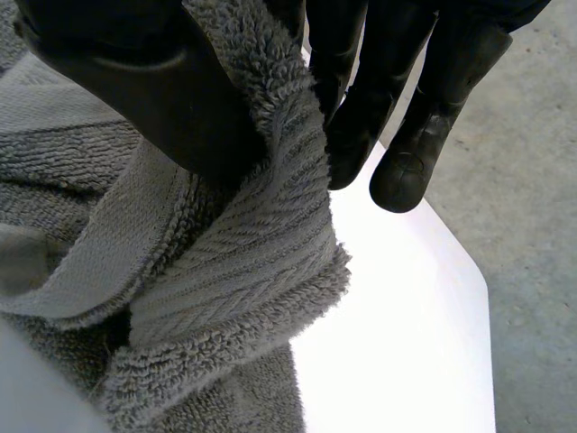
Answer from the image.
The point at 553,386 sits 68.1 centimetres from the camera.
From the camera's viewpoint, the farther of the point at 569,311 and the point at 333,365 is the point at 569,311.
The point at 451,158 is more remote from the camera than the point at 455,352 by 23.2 centimetres.
